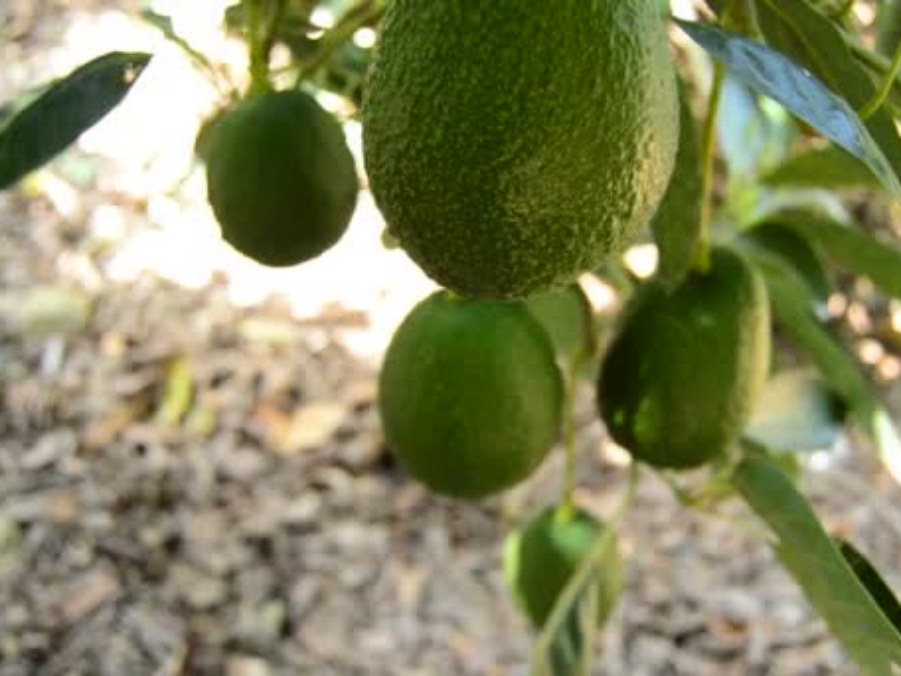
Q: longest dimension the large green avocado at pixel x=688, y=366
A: 0.088 m
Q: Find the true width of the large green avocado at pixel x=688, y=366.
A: 0.058 m
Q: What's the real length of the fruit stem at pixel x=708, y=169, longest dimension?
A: 0.076 m
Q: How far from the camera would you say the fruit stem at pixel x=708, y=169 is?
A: 0.657 m
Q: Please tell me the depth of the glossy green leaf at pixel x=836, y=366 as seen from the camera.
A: 0.854 m
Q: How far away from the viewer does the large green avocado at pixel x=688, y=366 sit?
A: 0.690 m
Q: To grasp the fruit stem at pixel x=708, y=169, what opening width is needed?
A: 0.005 m
